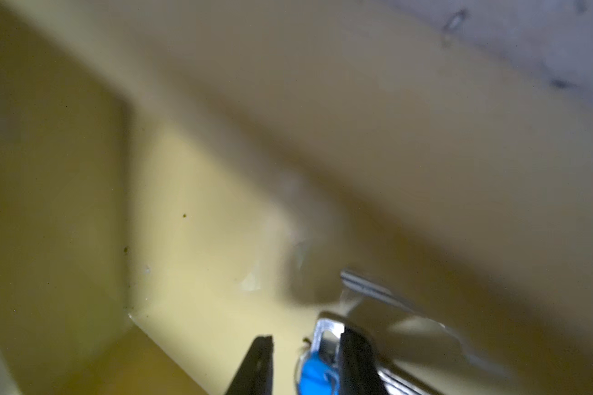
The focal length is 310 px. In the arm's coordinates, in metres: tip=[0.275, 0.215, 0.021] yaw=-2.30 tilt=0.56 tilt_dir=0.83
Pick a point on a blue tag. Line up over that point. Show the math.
Blue tag: pixel (318, 382)
Where the gripper would land: (311, 332)
Error right in the image ≈ 0.006 m
Error up in the image ≈ -0.012 m
Image right, in the arm's axes = (cos(yaw), sin(yaw)) = (cos(-2.30), sin(-2.30)) = (-0.666, -0.746)
Image up, in the arm's axes = (-sin(yaw), cos(yaw)) = (0.746, -0.666)
Move = error right * image right + error up * image up = 0.006 * (-0.666, -0.746) + (-0.012) * (0.746, -0.666) = (-0.013, 0.004) m
Target = tip + move = (0.275, 0.215) + (-0.013, 0.004) = (0.262, 0.219) m
Distance to move = sqrt((-0.013)^2 + 0.004^2) = 0.014 m
Already lined up (within 0.02 m)? 0.014 < 0.02, so yes
